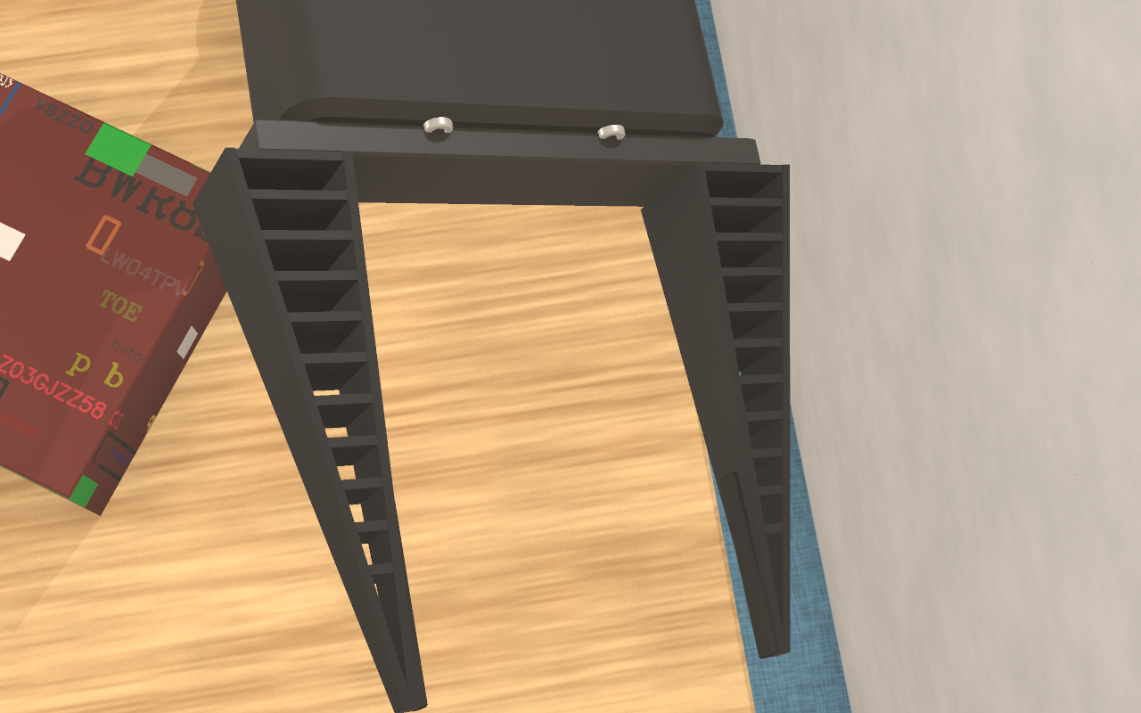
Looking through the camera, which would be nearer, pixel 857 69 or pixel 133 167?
pixel 133 167

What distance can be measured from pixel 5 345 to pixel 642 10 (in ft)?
1.168

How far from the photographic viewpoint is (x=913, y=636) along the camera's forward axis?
987mm

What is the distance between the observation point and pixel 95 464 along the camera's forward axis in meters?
0.568

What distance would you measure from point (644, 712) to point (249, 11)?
0.374 meters

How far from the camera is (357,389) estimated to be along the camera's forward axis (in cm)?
25.6

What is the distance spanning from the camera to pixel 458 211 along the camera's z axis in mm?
631

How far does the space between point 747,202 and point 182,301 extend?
13.08 inches

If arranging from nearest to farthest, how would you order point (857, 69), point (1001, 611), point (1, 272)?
1. point (1, 272)
2. point (1001, 611)
3. point (857, 69)

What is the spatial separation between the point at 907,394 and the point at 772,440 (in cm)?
64.8

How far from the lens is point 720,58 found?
4.409 ft

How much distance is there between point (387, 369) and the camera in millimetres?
614

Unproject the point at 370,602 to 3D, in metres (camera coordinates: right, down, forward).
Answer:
(-0.031, 0.038, 0.242)

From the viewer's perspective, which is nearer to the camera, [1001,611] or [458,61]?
[458,61]

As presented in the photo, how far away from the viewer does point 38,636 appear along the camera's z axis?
1.925 feet

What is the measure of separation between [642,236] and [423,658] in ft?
0.608

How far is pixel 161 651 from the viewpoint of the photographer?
23.09 inches

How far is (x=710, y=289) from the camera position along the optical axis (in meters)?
0.288

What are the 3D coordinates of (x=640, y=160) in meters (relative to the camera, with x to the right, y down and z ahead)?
(0.013, -0.035, 0.287)

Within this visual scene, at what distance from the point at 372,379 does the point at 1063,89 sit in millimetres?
445

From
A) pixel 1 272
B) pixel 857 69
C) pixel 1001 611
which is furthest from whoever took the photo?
pixel 857 69

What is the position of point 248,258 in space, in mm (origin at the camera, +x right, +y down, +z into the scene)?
(-51, -16, 251)
